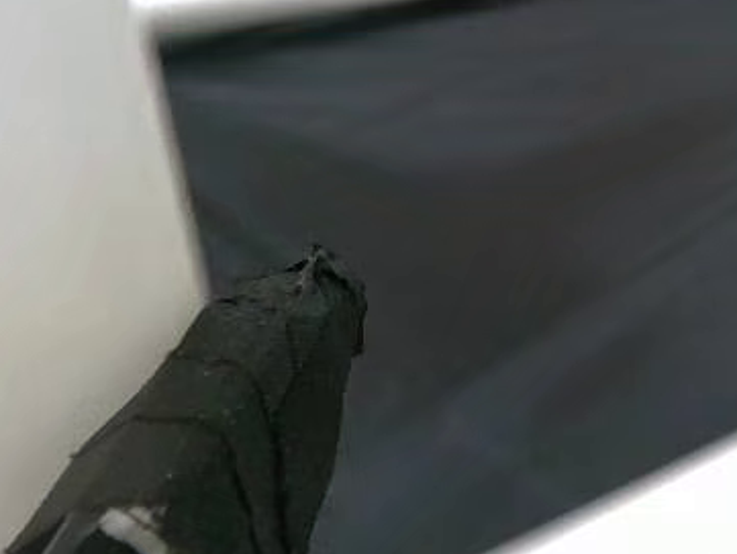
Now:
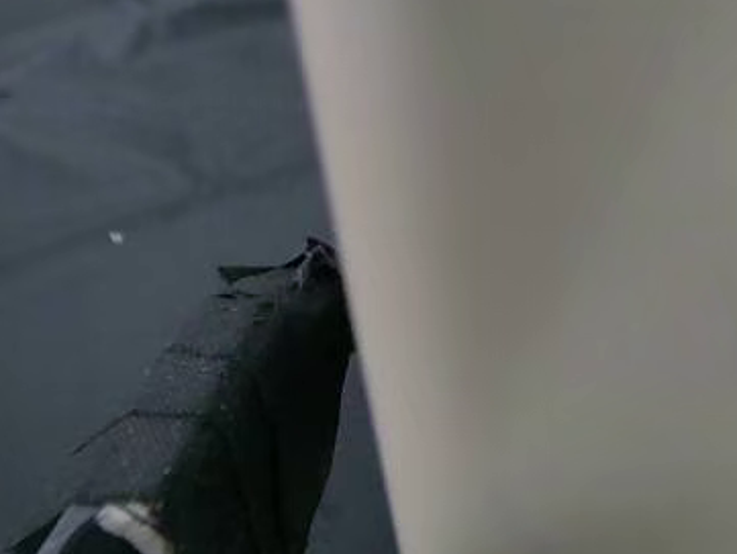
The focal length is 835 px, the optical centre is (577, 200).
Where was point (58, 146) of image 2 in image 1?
out of view
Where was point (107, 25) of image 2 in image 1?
out of view
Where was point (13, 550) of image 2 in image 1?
on the gripper
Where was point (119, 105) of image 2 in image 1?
out of view
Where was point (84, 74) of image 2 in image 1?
out of view
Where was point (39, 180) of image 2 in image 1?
out of view
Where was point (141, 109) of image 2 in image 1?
out of view
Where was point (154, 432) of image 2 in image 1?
on the gripper
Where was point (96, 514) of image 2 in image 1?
on the gripper
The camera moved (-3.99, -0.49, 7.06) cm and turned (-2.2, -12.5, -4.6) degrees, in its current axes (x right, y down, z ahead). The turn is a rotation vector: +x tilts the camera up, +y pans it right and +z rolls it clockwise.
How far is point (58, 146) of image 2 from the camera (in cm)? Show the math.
Match in image 1: out of view, so can't triangulate
Estimated depth ≈ 31.9 cm
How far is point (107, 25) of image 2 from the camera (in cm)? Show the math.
Match in image 1: out of view, so can't triangulate
Estimated depth ≈ 42.6 cm
